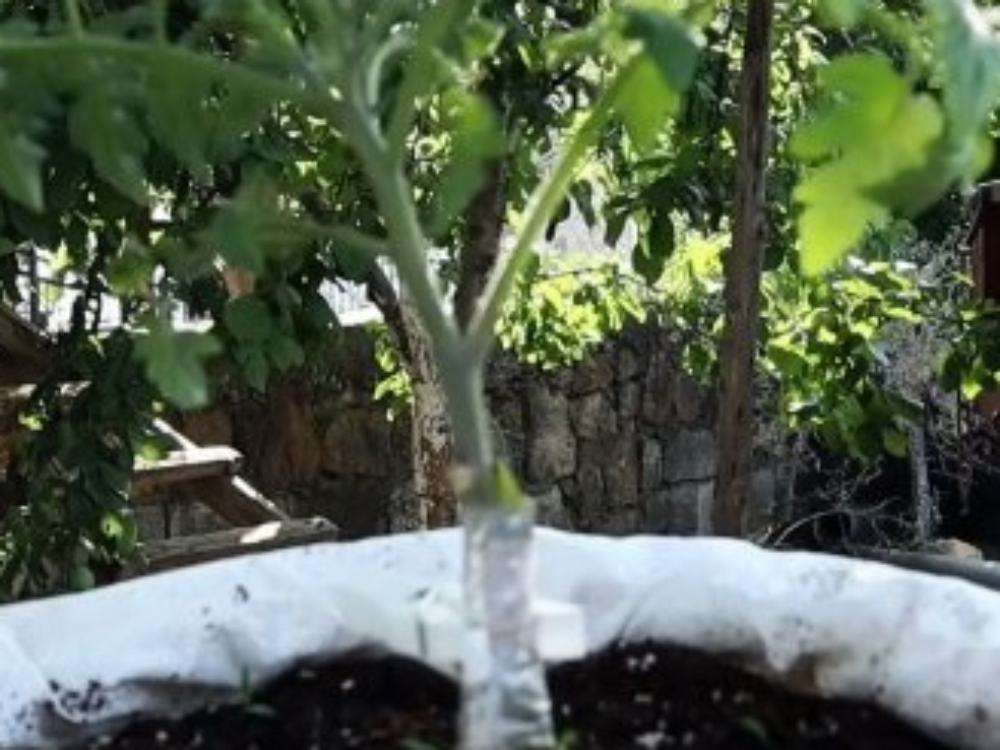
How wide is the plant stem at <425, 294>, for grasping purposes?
1.2 centimeters.

